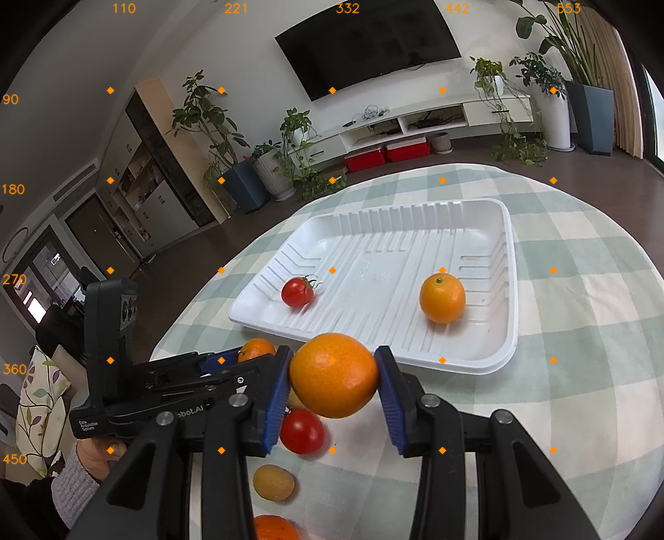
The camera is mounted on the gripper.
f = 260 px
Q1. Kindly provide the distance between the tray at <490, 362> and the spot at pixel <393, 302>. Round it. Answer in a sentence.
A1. The spot at pixel <393, 302> lies at a distance from the tray at <490, 362> of about 0.12m.

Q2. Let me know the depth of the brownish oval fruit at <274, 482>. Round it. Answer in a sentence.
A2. The brownish oval fruit at <274, 482> lies at roughly 0.13m from the camera.

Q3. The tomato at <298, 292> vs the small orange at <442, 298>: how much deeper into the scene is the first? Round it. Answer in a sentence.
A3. Along the optical axis, the tomato at <298, 292> is offset behind the small orange at <442, 298> by 0.09m.

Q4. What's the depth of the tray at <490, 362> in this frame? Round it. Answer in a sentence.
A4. The estimated depth of the tray at <490, 362> from the camera is 0.12m.

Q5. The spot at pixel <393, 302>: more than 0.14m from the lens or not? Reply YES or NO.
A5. YES

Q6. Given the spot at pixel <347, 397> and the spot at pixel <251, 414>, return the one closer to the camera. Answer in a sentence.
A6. From the camera's viewpoint, the closer of the spot at pixel <347, 397> and the spot at pixel <251, 414> is the spot at pixel <251, 414>.

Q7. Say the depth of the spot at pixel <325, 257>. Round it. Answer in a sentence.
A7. The spot at pixel <325, 257> appears at a camera distance of 0.35m.

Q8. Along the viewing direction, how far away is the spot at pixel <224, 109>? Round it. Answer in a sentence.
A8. The range from the camera to the spot at pixel <224, 109> is 2.03m.

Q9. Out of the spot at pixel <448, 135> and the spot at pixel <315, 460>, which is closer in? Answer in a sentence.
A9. From the camera's viewpoint, the closer of the spot at pixel <448, 135> and the spot at pixel <315, 460> is the spot at pixel <315, 460>.

